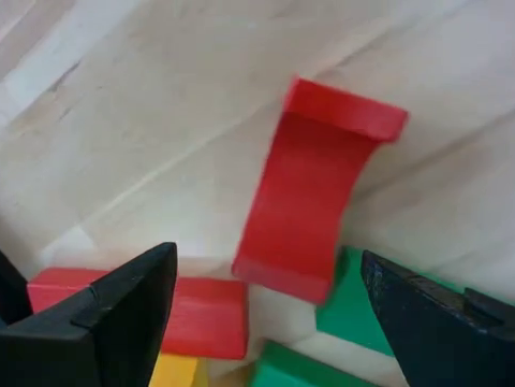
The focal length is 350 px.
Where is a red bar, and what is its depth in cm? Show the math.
Location: (311, 204)
Edges: (283, 291), (352, 93)
Apparent size = √((352 − 283)² + (291 − 93)²) = 210 px
Actual size ≈ 6.1 cm
Depth = focal length × actual size ÷ apparent size = 350 × 6.1 ÷ 210 = 10.2 cm
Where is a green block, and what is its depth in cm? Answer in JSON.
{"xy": [359, 312], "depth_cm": 12.7}
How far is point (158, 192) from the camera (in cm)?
13.4
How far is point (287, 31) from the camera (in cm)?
10.8
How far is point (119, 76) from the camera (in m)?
0.12
